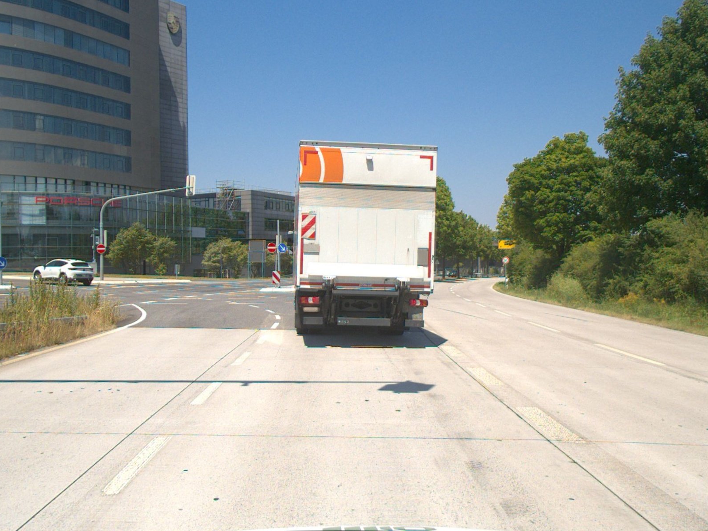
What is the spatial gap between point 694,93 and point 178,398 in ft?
96.9

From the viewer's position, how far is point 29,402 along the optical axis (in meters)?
7.67

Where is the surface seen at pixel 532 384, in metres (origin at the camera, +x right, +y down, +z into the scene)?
(2.36, 1.50, 9.48)

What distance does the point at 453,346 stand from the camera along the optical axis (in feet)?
45.1

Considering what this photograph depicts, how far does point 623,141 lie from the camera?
32619mm

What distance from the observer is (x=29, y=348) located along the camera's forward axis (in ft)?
39.4

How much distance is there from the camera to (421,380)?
31.4 ft

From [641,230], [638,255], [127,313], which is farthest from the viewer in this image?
[641,230]

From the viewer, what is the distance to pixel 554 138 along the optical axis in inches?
2189

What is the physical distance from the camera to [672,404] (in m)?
8.38

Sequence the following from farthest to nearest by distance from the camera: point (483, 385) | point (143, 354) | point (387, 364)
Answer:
point (143, 354)
point (387, 364)
point (483, 385)

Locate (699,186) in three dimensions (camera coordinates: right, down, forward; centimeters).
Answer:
(1504, -326, 3136)

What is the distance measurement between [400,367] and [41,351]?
615 cm

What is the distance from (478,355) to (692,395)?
387cm

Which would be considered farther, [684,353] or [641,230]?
[641,230]

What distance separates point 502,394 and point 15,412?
5.44m

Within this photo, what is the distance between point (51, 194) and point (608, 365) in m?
75.2

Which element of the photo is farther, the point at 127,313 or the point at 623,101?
the point at 623,101

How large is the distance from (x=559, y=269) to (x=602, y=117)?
19702 millimetres

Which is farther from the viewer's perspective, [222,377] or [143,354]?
[143,354]

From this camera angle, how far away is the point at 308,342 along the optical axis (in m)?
13.8

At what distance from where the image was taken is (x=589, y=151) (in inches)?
2101

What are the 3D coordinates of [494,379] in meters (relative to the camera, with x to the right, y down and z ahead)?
(1.93, 1.48, 9.84)
